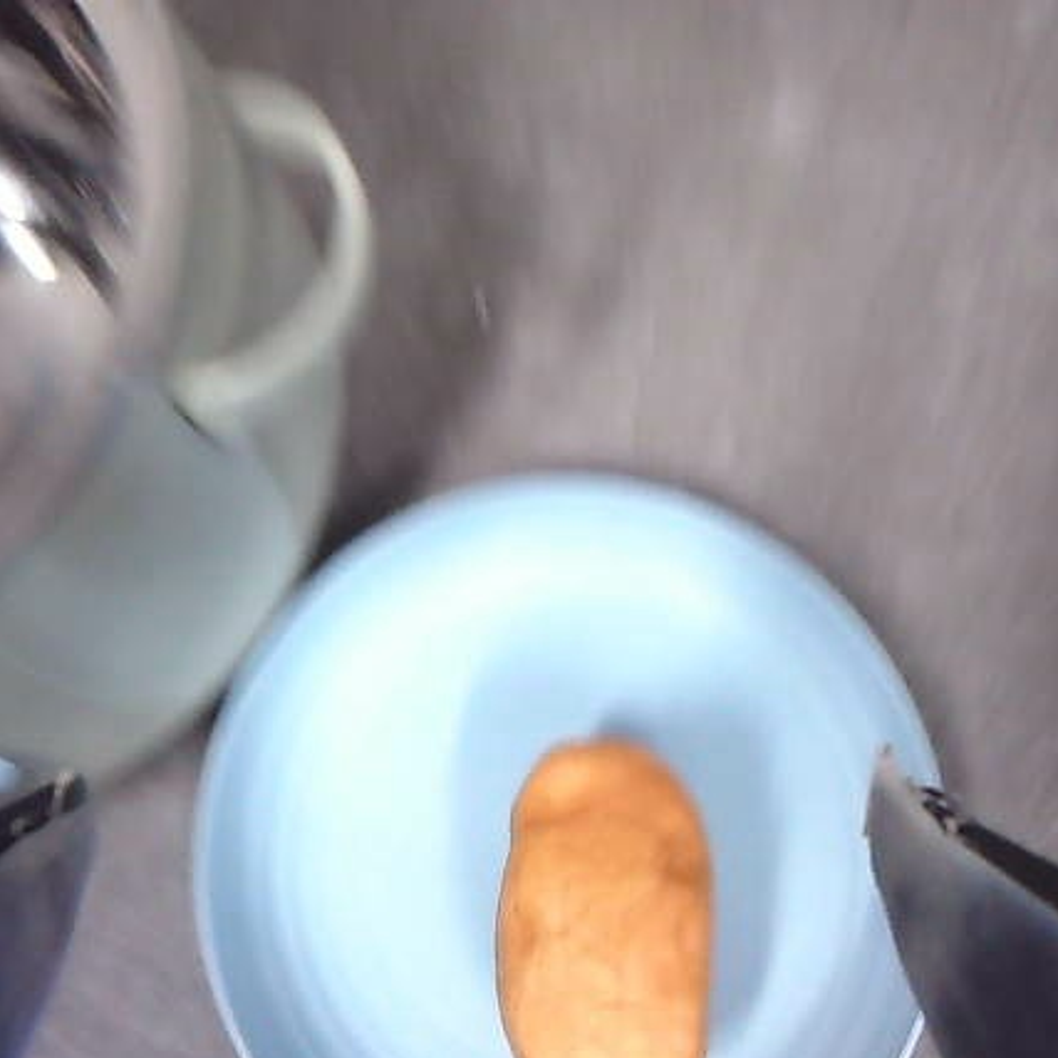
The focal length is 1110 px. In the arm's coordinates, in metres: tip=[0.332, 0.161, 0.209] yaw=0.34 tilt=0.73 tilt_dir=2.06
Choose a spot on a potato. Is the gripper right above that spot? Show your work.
Potato: at (605, 905)
Going straight down, the gripper lands at: (558, 899)
Gap right in the image: about 0.011 m
Gap up in the image: about -0.002 m
Image right, in the arm's axes = (cos(yaw), sin(yaw)) = (cos(0.34), sin(0.34)) = (0.943, 0.333)
Image up, in the arm's axes = (-sin(yaw), cos(yaw)) = (-0.333, 0.943)
Move = gap right * image right + gap up * image up = 0.011 * (0.943, 0.333) + (-0.002) * (-0.333, 0.943) = (0.011, 0.002) m
Goal = tip + move = (0.332, 0.161) + (0.011, 0.002) = (0.343, 0.163) m
Distance to move = sqrt(0.011^2 + 0.002^2) = 0.011 m
Lined up (within 0.02 m)? 0.011 < 0.02, so yes
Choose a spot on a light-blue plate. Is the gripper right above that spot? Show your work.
Light-blue plate: at (516, 618)
Going straight down, the gripper lands at: (558, 899)
Gap right in the image: about -0.014 m
Gap up in the image: about 0.084 m
Image right, in the arm's axes = (cos(yaw), sin(yaw)) = (cos(0.34), sin(0.34)) = (0.943, 0.333)
Image up, in the arm's axes = (-sin(yaw), cos(yaw)) = (-0.333, 0.943)
Move = gap right * image right + gap up * image up = -0.014 * (0.943, 0.333) + 0.084 * (-0.333, 0.943) = (-0.041, 0.075) m
Goal = tip + move = (0.332, 0.161) + (-0.041, 0.075) = (0.291, 0.236) m
Distance to move = sqrt((-0.041)^2 + 0.075^2) = 0.085 m
Lined up (within 0.02 m)? 0.085 >= 0.02, so no
